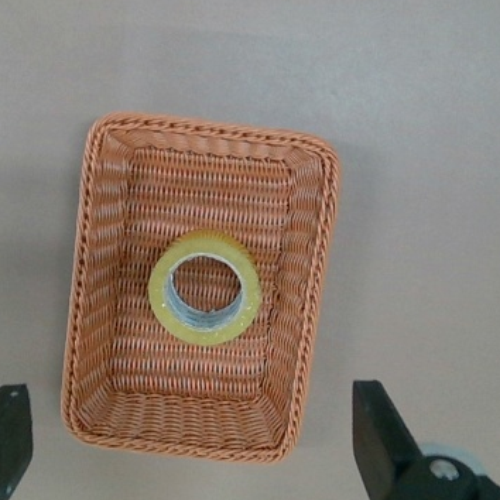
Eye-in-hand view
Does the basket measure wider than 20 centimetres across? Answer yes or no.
Yes.
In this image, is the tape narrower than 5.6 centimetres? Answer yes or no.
No.
